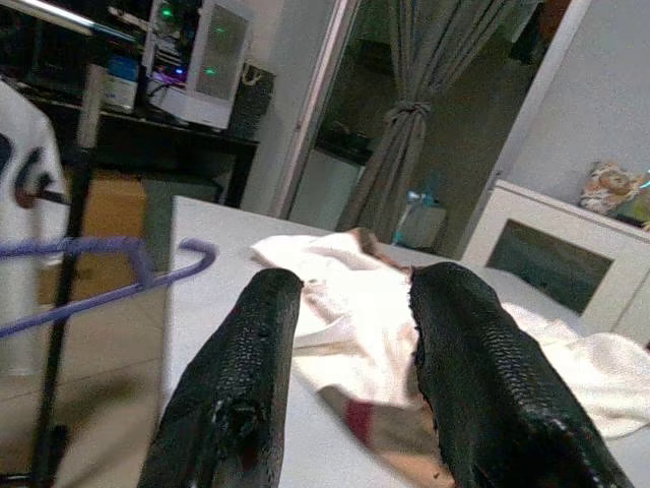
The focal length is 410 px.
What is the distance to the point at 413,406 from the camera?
0.286 meters

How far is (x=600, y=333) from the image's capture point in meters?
0.555

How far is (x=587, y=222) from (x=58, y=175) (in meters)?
1.115

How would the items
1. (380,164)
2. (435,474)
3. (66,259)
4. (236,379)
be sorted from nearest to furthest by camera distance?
(236,379), (435,474), (66,259), (380,164)

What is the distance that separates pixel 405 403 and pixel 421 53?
1.357 meters

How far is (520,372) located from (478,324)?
0.038 ft

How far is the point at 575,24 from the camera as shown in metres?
1.249

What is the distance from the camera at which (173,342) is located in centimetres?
30.4

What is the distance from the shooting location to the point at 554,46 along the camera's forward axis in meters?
1.289

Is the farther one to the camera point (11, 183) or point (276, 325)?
point (11, 183)

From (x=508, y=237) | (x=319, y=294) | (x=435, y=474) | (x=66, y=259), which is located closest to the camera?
(x=435, y=474)

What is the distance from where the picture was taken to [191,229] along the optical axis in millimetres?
529

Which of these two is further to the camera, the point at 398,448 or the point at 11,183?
the point at 11,183

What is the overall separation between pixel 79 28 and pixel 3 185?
0.295m

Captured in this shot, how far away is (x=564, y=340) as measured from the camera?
21.40 inches

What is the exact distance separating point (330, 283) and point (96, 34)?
0.445m

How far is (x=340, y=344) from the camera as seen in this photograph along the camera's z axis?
34.7 cm

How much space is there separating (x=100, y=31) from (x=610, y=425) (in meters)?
0.747

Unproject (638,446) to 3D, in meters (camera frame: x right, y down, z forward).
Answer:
(0.307, 0.202, 0.397)

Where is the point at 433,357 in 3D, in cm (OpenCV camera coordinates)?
(2.3, 2.5, 8.6)

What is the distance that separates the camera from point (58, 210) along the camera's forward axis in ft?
2.411

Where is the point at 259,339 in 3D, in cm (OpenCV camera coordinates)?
(-1.1, 1.7, 6.9)

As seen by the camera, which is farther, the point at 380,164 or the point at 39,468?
the point at 380,164
